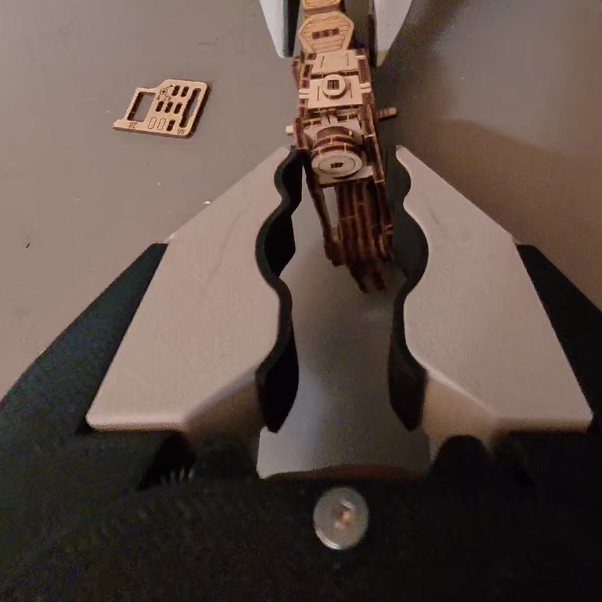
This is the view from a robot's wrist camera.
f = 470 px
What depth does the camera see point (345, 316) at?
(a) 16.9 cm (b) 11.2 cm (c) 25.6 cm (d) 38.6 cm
(a) 16.9 cm
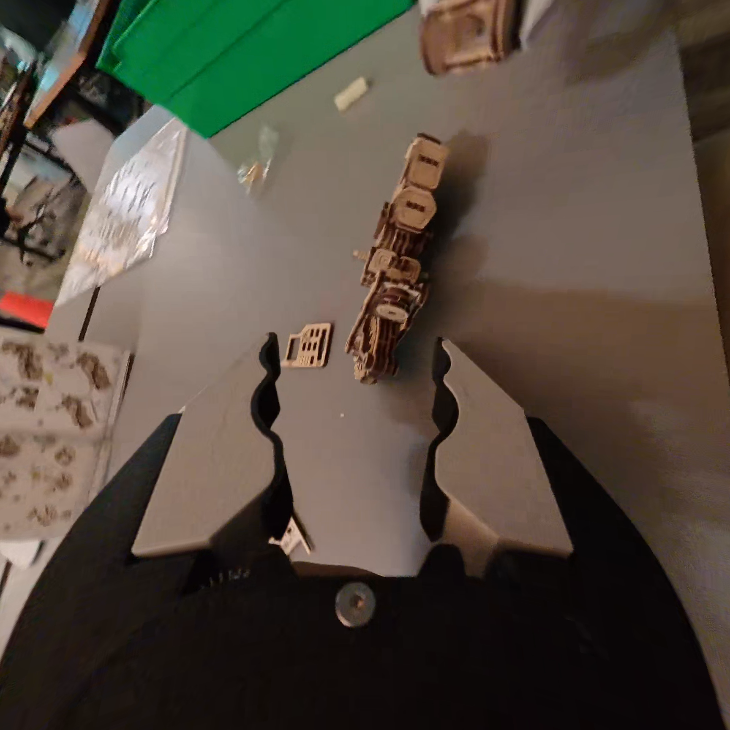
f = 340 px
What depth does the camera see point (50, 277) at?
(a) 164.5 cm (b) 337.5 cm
(b) 337.5 cm
